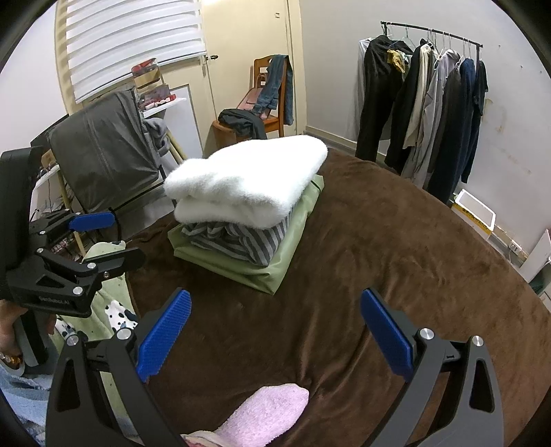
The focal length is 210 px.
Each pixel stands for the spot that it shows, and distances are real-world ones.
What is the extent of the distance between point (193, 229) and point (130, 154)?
634mm

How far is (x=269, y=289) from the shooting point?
40.8cm

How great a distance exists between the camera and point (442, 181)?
2.468 feet

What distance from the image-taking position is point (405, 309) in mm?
352

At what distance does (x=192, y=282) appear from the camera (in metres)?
0.440

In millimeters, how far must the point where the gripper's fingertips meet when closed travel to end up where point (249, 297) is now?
303

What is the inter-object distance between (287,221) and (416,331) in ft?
1.237

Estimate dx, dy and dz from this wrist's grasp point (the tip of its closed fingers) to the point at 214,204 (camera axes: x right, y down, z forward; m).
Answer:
(-0.100, -0.076, 0.203)

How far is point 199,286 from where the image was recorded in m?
0.433

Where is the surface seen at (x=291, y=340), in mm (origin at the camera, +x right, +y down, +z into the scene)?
(29, 202, 347)

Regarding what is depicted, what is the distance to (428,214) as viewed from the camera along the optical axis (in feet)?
1.684

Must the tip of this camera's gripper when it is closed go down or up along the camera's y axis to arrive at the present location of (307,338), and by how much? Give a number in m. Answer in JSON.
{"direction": "down", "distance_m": 0.162}

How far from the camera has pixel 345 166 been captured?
2.282 ft

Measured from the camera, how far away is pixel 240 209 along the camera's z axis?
32.0cm

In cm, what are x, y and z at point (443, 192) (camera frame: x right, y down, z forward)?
(79.8, -17.7, 77.1)

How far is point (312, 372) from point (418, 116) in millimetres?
1026

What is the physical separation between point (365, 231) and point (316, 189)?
0.576 ft

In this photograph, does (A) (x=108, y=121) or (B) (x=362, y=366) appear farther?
(A) (x=108, y=121)

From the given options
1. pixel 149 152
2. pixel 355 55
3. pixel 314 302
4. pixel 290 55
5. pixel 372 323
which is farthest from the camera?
pixel 290 55

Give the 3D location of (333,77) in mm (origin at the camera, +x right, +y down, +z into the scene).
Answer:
(462, -1196, 1327)

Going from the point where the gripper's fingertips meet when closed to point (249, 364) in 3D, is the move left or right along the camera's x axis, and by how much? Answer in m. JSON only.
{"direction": "left", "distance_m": 0.046}

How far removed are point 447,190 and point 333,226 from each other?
72.5 cm

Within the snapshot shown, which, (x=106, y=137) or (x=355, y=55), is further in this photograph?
(x=355, y=55)

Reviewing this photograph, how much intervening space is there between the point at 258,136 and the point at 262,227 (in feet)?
3.130

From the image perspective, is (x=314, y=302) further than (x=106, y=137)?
No

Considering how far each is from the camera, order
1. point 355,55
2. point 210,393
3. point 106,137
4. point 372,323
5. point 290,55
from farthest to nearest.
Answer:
point 290,55 → point 355,55 → point 106,137 → point 210,393 → point 372,323

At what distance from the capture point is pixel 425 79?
0.576 metres
